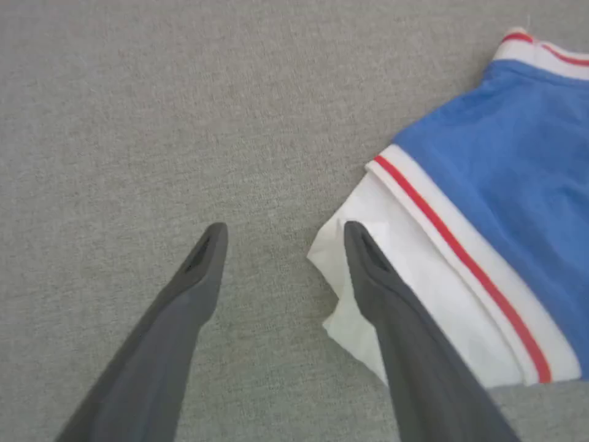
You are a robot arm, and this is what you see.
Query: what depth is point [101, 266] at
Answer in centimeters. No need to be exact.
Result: 15 centimeters
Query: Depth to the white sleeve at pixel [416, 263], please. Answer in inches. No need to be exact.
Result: 5 inches
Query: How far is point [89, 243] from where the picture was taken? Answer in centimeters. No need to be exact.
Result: 15 centimeters
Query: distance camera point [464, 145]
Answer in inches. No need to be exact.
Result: 6 inches
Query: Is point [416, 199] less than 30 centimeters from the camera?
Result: yes
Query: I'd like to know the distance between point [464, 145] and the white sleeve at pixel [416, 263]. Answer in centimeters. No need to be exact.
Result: 6 centimeters
